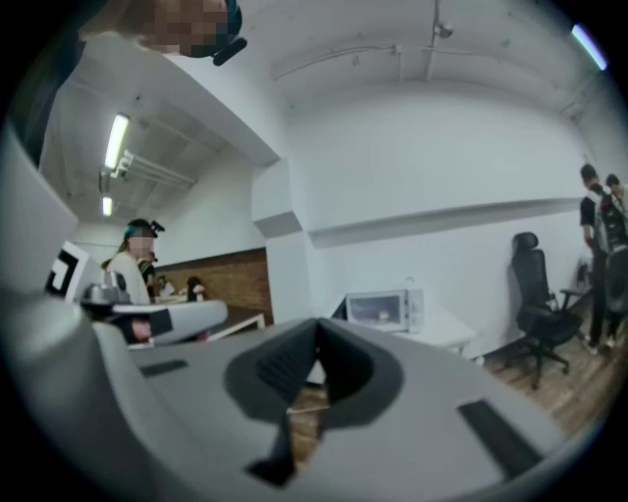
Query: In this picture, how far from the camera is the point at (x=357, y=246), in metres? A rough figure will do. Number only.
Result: 1.22
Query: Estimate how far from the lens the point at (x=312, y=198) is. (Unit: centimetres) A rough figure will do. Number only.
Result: 120
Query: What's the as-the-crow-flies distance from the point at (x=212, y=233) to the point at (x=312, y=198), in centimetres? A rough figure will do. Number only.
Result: 150
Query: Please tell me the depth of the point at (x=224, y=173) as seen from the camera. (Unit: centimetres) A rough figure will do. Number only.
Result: 183
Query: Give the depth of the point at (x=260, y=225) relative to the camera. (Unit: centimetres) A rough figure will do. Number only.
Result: 122
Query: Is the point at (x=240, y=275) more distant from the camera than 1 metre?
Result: Yes
